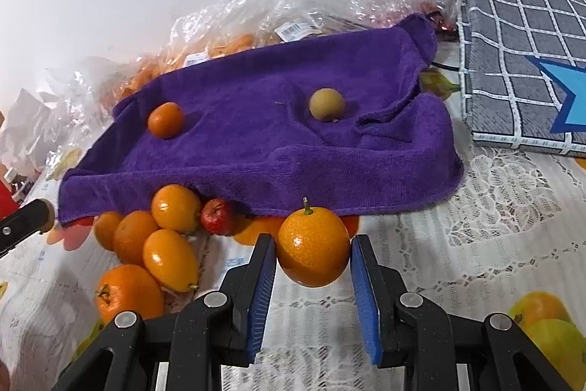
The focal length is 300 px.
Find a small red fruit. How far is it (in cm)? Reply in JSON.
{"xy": [217, 216], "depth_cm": 17.6}
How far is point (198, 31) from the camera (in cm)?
41.3
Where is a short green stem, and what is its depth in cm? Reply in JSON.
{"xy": [307, 209], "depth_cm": 12.1}
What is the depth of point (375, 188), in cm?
15.5
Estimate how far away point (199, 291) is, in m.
0.16
